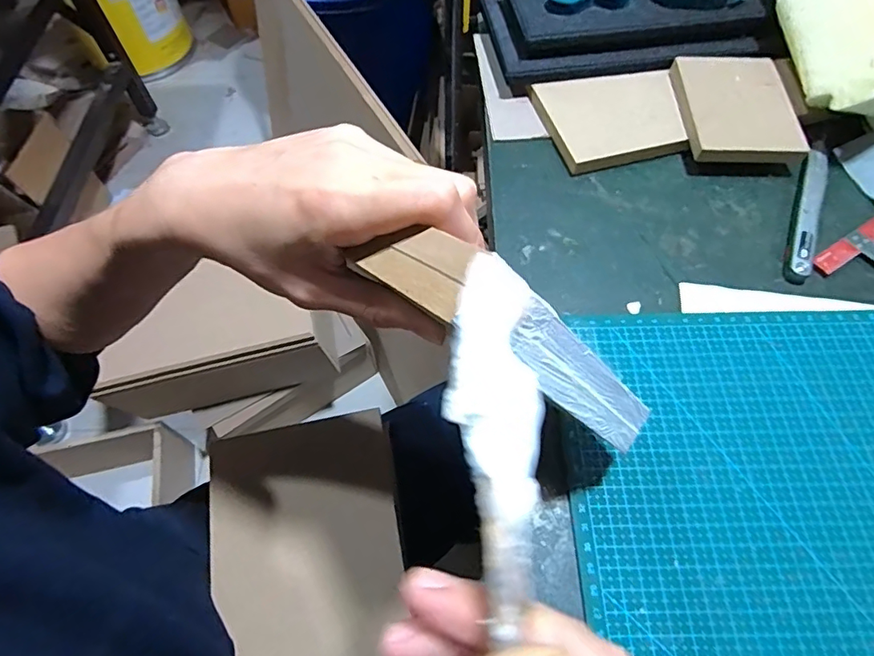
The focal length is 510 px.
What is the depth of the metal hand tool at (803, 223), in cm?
36.8
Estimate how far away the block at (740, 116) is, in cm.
40.5
